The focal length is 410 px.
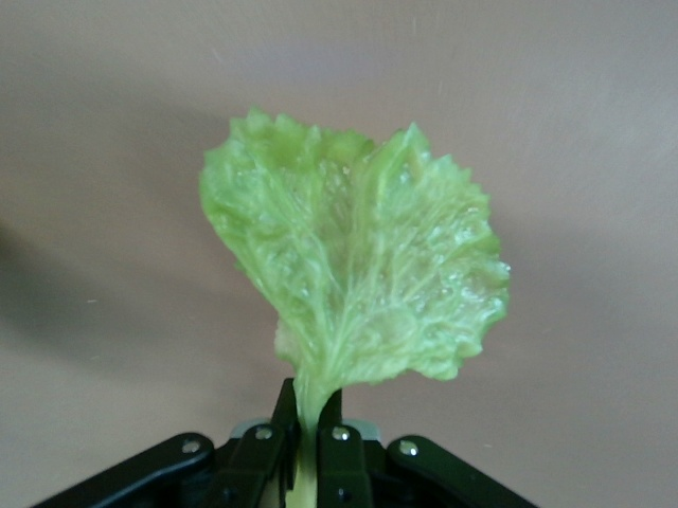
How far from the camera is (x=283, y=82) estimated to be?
6.53 inches

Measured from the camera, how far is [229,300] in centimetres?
19.8

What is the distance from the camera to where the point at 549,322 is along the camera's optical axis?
19.6cm

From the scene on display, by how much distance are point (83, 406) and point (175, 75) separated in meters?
0.182

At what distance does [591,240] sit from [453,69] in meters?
0.098

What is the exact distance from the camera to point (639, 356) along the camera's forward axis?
0.657ft

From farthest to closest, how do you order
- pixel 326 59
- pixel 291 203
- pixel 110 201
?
pixel 110 201
pixel 326 59
pixel 291 203

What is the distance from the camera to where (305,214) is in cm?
12.4

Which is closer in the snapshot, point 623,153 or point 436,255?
point 436,255

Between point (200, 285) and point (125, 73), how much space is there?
9.6 centimetres

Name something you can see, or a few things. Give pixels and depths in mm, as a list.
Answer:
- table (572, 360): 202 mm

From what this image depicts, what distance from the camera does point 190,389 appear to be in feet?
0.707

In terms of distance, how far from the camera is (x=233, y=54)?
16.3 centimetres

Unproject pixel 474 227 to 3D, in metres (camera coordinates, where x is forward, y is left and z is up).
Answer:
(0.135, -0.044, 0.009)

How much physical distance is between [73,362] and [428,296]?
0.191 metres

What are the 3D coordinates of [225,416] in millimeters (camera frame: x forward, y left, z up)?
(220, 63, -87)

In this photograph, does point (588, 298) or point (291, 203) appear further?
point (588, 298)

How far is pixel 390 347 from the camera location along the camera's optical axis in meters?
0.134
